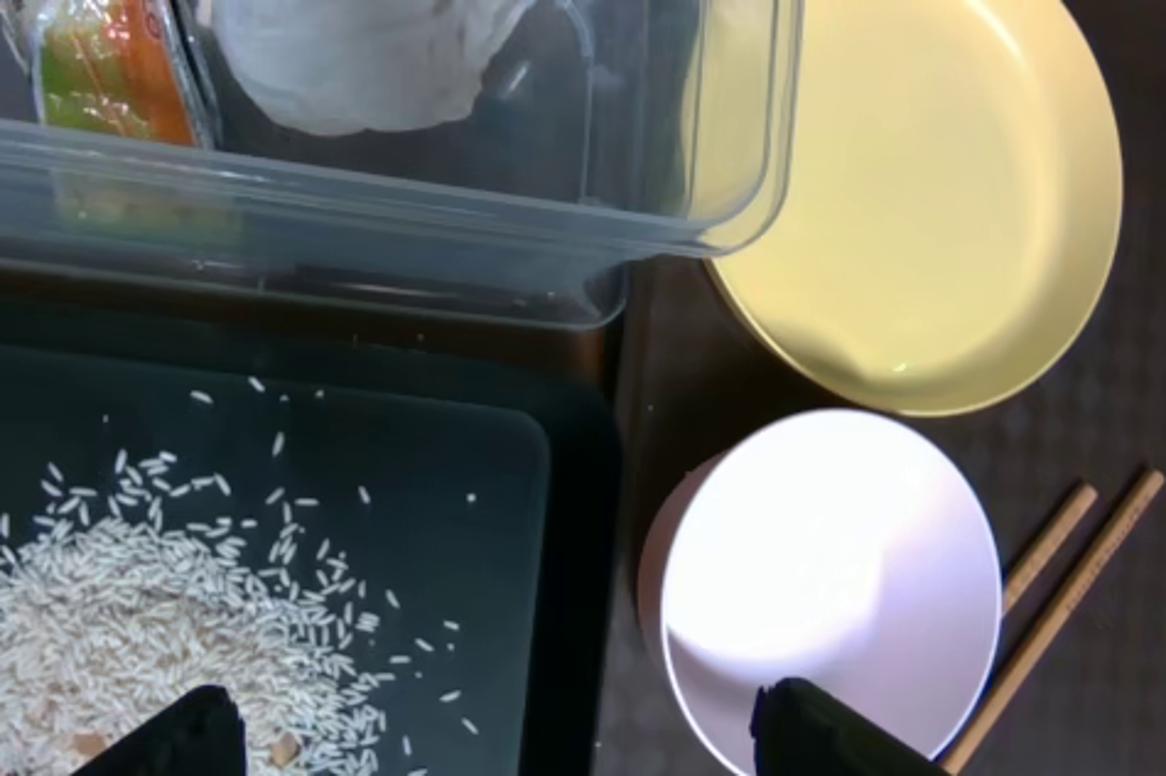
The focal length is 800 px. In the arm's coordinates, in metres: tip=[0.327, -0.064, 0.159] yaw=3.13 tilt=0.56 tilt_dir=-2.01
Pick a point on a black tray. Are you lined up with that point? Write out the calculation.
Black tray: at (62, 381)
Going straight down, the gripper lands at: (357, 570)
Offset right in the image ≈ -0.088 m
Offset up in the image ≈ 0.057 m
Image right, in the arm's axes = (cos(yaw), sin(yaw)) = (cos(3.13), sin(3.13)) = (-1.000, 0.012)
Image up, in the arm's axes = (-sin(yaw), cos(yaw)) = (-0.012, -1.000)
Move = offset right * image right + offset up * image up = -0.088 * (-1.000, 0.012) + 0.057 * (-0.012, -1.000) = (0.087, -0.058) m
Goal = tip + move = (0.327, -0.064) + (0.087, -0.058) = (0.414, -0.122) m
Distance to move = sqrt(0.087^2 + (-0.058)^2) = 0.105 m
Lined up (within 0.02 m)? 0.105 >= 0.02, so no
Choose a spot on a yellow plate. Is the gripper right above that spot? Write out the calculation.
Yellow plate: at (919, 278)
Going straight down, the gripper lands at: (357, 570)
Offset right in the image ≈ 0.211 m
Offset up in the image ≈ 0.109 m
Image right, in the arm's axes = (cos(yaw), sin(yaw)) = (cos(3.13), sin(3.13)) = (-1.000, 0.012)
Image up, in the arm's axes = (-sin(yaw), cos(yaw)) = (-0.012, -1.000)
Move = offset right * image right + offset up * image up = 0.211 * (-1.000, 0.012) + 0.109 * (-0.012, -1.000) = (-0.212, -0.106) m
Goal = tip + move = (0.327, -0.064) + (-0.212, -0.106) = (0.115, -0.170) m
Distance to move = sqrt((-0.212)^2 + (-0.106)^2) = 0.237 m
Lined up (within 0.02 m)? 0.237 >= 0.02, so no
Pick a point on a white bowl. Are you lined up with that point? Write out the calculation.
White bowl: at (833, 561)
Going straight down, the gripper lands at: (357, 570)
Offset right in the image ≈ 0.170 m
Offset up in the image ≈ 0.002 m
Image right, in the arm's axes = (cos(yaw), sin(yaw)) = (cos(3.13), sin(3.13)) = (-1.000, 0.012)
Image up, in the arm's axes = (-sin(yaw), cos(yaw)) = (-0.012, -1.000)
Move = offset right * image right + offset up * image up = 0.170 * (-1.000, 0.012) + 0.002 * (-0.012, -1.000) = (-0.170, 0.000) m
Goal = tip + move = (0.327, -0.064) + (-0.170, 0.000) = (0.157, -0.064) m
Distance to move = sqrt((-0.170)^2 + 0.000^2) = 0.170 m
Lined up (within 0.02 m)? 0.170 >= 0.02, so no
